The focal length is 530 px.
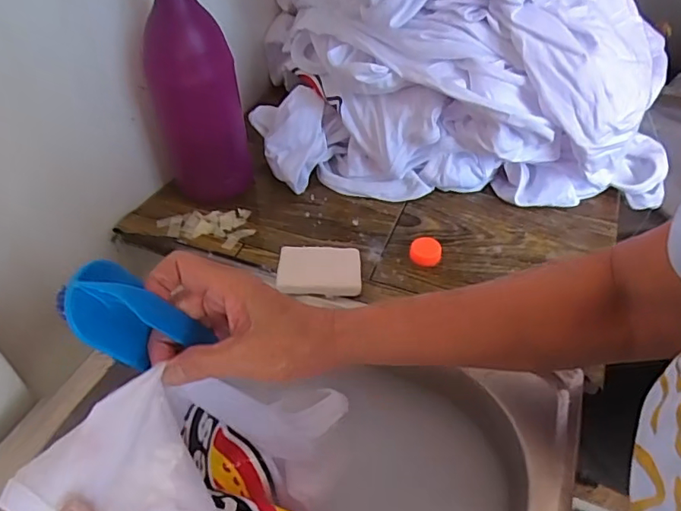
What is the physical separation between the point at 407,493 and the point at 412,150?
340mm

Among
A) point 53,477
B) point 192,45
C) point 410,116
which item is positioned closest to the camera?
point 53,477

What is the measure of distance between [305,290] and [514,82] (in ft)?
0.915

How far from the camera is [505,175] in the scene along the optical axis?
609 millimetres

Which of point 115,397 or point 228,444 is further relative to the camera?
point 228,444

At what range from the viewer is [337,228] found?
571 mm

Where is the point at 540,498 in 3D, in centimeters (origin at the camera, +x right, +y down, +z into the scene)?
(14.0, 17.0, 36.9)

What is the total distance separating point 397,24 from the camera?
511 mm

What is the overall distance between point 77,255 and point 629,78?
0.582m

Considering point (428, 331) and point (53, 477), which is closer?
point (53, 477)

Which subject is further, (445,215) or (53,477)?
(445,215)

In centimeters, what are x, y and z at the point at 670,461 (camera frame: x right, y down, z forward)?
(14.1, 8.8, 22.5)

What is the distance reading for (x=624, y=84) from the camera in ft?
1.636

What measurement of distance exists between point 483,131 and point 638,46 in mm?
170

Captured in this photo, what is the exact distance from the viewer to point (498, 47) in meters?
0.498

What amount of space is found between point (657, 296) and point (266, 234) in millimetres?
369

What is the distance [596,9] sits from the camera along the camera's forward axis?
49.4 cm

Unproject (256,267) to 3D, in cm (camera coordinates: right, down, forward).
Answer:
(-8.4, 1.2, 52.9)

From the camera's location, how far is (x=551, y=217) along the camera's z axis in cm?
58.6

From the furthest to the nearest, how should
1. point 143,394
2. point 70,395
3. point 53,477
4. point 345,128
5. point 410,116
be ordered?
point 345,128
point 410,116
point 70,395
point 143,394
point 53,477

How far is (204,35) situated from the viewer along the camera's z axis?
490 mm

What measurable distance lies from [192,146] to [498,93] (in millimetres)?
326

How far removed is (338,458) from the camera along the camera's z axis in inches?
17.68
